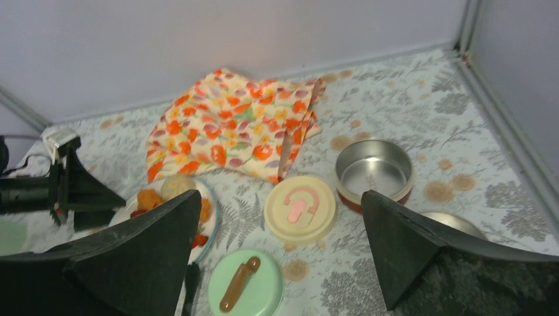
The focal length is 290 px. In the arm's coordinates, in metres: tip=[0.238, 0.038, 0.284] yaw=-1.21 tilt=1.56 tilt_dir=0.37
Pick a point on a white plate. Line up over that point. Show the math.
White plate: pixel (208, 228)
Going straight down, the gripper lands at: (338, 311)
Error right in the picture: about -0.197 m
Error up in the picture: about 0.132 m
Picture right, in the arm's axes = (cos(yaw), sin(yaw)) = (cos(-1.21), sin(-1.21)) = (0.353, -0.936)
Picture up, in the arm's axes = (-sin(yaw), cos(yaw)) = (0.936, 0.353)
Move = error right * picture right + error up * picture up = -0.197 * (0.353, -0.936) + 0.132 * (0.936, 0.353) = (0.054, 0.231) m
New position = tip + move = (0.238, 0.038) + (0.054, 0.231) = (0.292, 0.269) m
Length of the move = sqrt(0.054^2 + 0.231^2) = 0.237 m
Already lined up (within 0.02 m)? 0.237 >= 0.02, so no
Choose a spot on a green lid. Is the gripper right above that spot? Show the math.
Green lid: pixel (261, 296)
Going straight down, the gripper lands at: (338, 311)
Error right in the picture: about -0.096 m
Error up in the picture: about 0.018 m
Picture right, in the arm's axes = (cos(yaw), sin(yaw)) = (cos(-1.21), sin(-1.21)) = (0.353, -0.936)
Picture up, in the arm's axes = (-sin(yaw), cos(yaw)) = (0.936, 0.353)
Move = error right * picture right + error up * picture up = -0.096 * (0.353, -0.936) + 0.018 * (0.936, 0.353) = (-0.017, 0.096) m
New position = tip + move = (0.238, 0.038) + (-0.017, 0.096) = (0.221, 0.134) m
Length of the move = sqrt((-0.017)^2 + 0.096^2) = 0.097 m
Lined up (within 0.02 m)? 0.097 >= 0.02, so no
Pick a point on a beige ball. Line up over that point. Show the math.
Beige ball: pixel (179, 184)
Going straight down, the gripper lands at: (338, 311)
Error right in the picture: about -0.256 m
Error up in the picture: about 0.214 m
Picture right, in the arm's axes = (cos(yaw), sin(yaw)) = (cos(-1.21), sin(-1.21)) = (0.353, -0.936)
Picture up, in the arm's axes = (-sin(yaw), cos(yaw)) = (0.936, 0.353)
Move = error right * picture right + error up * picture up = -0.256 * (0.353, -0.936) + 0.214 * (0.936, 0.353) = (0.110, 0.315) m
New position = tip + move = (0.238, 0.038) + (0.110, 0.315) = (0.348, 0.353) m
Length of the move = sqrt(0.110^2 + 0.315^2) = 0.334 m
Already lined up (within 0.02 m)? 0.334 >= 0.02, so no
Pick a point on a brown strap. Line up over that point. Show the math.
Brown strap: pixel (247, 269)
Going straight down, the gripper lands at: (338, 311)
Error right in the picture: about -0.111 m
Error up in the picture: about 0.048 m
Picture right, in the arm's axes = (cos(yaw), sin(yaw)) = (cos(-1.21), sin(-1.21)) = (0.353, -0.936)
Picture up, in the arm's axes = (-sin(yaw), cos(yaw)) = (0.936, 0.353)
Move = error right * picture right + error up * picture up = -0.111 * (0.353, -0.936) + 0.048 * (0.936, 0.353) = (0.006, 0.121) m
New position = tip + move = (0.238, 0.038) + (0.006, 0.121) = (0.244, 0.159) m
Length of the move = sqrt(0.006^2 + 0.121^2) = 0.121 m
Already lined up (within 0.02 m)? 0.121 >= 0.02, so no
